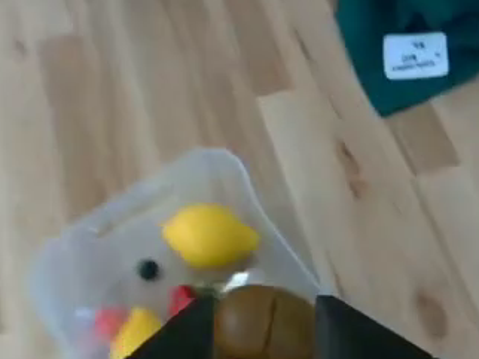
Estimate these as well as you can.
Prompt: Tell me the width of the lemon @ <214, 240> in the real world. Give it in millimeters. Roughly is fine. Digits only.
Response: 47

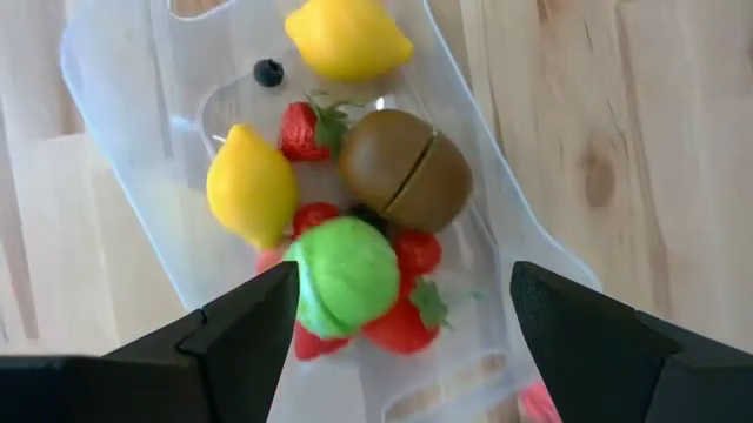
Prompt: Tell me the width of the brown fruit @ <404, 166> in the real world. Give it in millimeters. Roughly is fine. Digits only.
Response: 44

